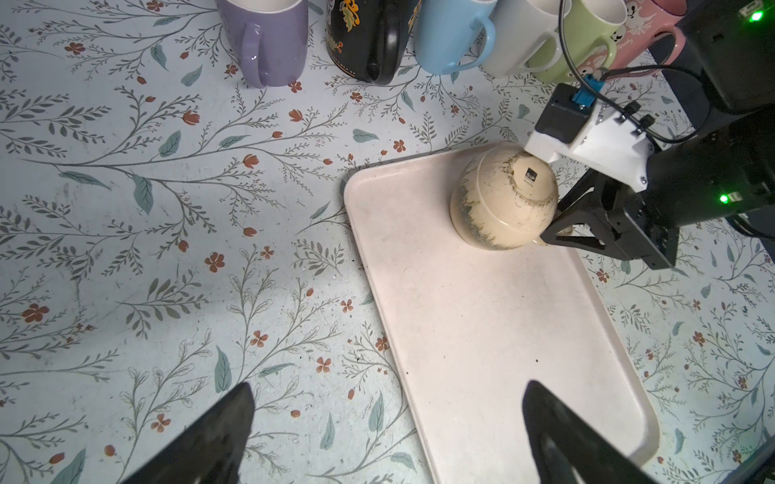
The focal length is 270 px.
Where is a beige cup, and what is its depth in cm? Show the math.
Location: (504, 194)
Endpoints: (461, 174), (545, 227)
Size in pixels = √((545 - 461)² + (227 - 174)²) = 99 px
Actual size ≈ 9.7 cm
Depth = focal length × actual size / size in pixels = 270 × 9.7 / 99 = 26.5 cm
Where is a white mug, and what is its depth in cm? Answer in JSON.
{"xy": [523, 19], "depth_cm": 33.1}
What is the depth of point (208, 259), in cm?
25.5
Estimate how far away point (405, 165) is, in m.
0.325
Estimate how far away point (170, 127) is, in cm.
27.9
